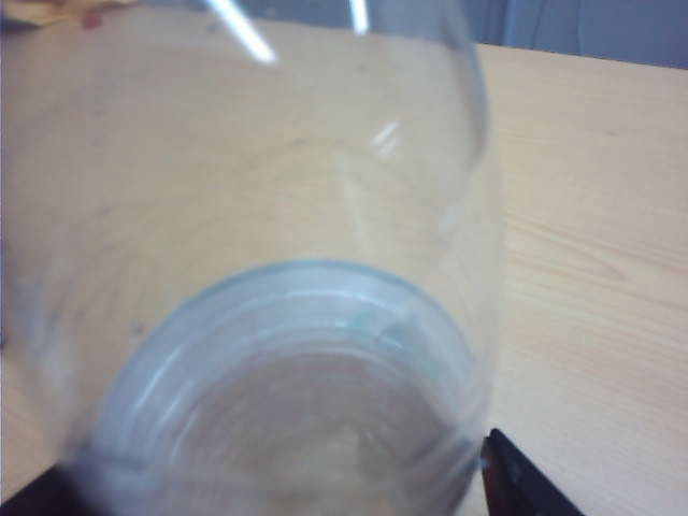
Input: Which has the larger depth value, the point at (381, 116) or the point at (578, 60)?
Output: the point at (578, 60)
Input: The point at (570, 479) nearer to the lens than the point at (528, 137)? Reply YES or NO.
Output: YES
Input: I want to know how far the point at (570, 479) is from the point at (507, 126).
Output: 12.8 inches
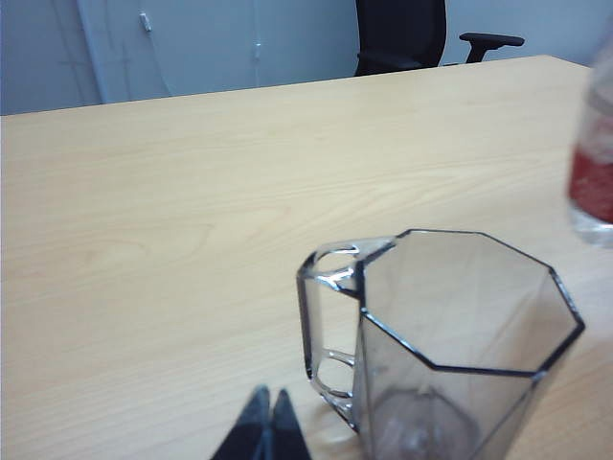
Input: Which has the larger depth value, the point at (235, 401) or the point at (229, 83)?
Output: the point at (229, 83)
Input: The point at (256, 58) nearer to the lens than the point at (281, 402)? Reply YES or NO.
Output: NO
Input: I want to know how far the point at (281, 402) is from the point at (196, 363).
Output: 2.3 inches
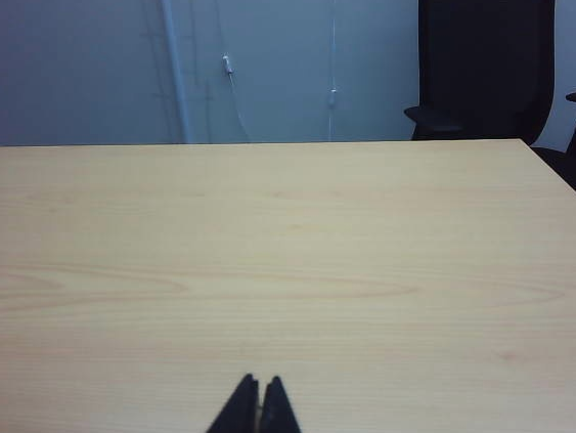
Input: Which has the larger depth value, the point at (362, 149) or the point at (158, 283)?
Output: the point at (362, 149)
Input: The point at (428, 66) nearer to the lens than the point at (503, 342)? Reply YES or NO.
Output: NO
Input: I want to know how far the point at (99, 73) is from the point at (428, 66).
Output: 50.3 inches
